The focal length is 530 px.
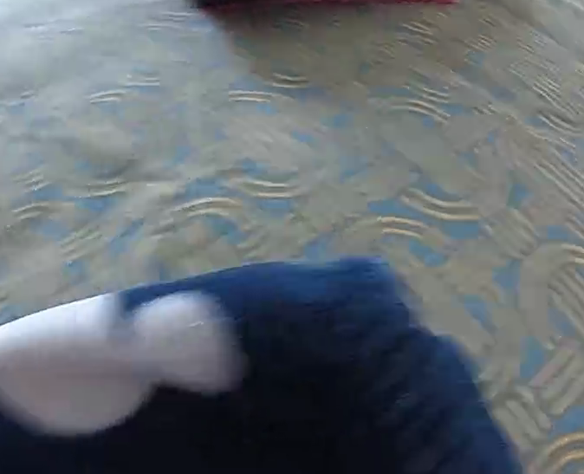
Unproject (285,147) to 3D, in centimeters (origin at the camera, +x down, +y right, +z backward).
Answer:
(-4.7, -0.2, -28.2)

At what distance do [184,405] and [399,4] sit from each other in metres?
0.36

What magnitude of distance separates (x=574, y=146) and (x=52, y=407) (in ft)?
1.03

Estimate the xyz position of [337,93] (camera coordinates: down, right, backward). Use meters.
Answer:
(-0.087, 0.030, -0.315)

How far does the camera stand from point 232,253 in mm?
235

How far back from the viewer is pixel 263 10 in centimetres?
38.5

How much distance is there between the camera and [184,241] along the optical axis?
0.784 ft

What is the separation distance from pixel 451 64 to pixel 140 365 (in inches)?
11.63

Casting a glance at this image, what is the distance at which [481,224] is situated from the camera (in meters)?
0.25

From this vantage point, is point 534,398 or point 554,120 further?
point 554,120

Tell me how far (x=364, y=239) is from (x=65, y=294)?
135 millimetres

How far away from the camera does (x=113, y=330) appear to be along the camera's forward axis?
0.499 ft

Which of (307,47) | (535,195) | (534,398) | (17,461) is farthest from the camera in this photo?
(307,47)

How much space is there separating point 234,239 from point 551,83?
0.27 meters

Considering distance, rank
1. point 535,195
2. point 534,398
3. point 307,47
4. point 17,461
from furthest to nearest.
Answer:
1. point 307,47
2. point 535,195
3. point 534,398
4. point 17,461

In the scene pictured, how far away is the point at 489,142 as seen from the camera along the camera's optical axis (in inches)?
11.48

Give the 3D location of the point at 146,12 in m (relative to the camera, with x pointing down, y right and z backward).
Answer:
(-0.185, -0.103, -0.394)

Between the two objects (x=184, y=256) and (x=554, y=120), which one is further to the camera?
(x=554, y=120)

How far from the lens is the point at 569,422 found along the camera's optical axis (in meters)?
0.19

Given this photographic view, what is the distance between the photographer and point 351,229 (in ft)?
0.81

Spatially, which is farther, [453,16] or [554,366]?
[453,16]

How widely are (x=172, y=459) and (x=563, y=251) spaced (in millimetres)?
208

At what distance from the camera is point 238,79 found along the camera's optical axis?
0.32 metres
